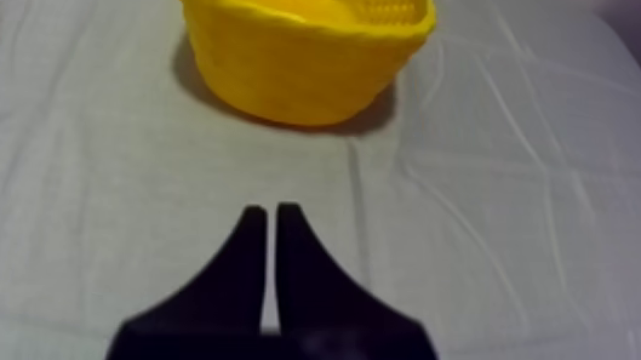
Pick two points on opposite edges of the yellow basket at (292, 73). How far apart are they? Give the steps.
Actual span ≈ 16.5 cm
Edges: (184, 15), (435, 15)
Span in the image = 435 − 184 = 251 px
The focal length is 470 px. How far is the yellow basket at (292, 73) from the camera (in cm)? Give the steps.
Distance from the camera = focal length × actual span ÷ span in the image = 470 × 16.5 ÷ 251 = 30.9 cm
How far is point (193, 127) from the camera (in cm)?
33.1
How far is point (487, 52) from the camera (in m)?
0.487
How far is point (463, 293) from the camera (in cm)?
29.0
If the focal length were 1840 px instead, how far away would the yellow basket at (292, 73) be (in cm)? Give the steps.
Distance from the camera = focal length × actual span ÷ span in the image = 1840 × 16.5 ÷ 251 = 121.0 cm
